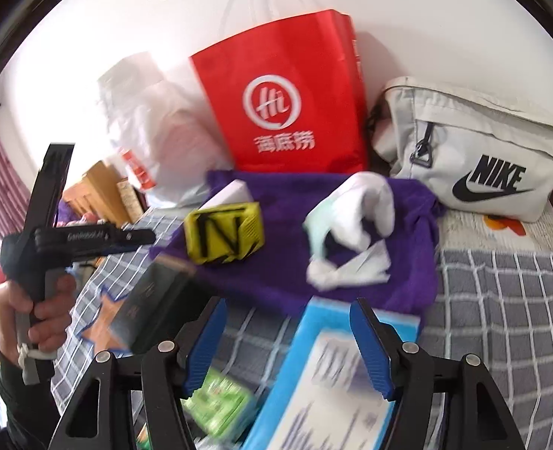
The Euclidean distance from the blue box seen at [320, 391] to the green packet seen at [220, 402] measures 10 cm.
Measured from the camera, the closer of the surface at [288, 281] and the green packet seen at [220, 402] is the green packet seen at [220, 402].
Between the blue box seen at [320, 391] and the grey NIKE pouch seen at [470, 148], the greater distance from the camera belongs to the grey NIKE pouch.
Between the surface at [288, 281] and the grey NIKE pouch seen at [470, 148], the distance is 29 cm.
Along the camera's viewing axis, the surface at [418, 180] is 27 cm out.
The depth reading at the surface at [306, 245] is 29 cm.
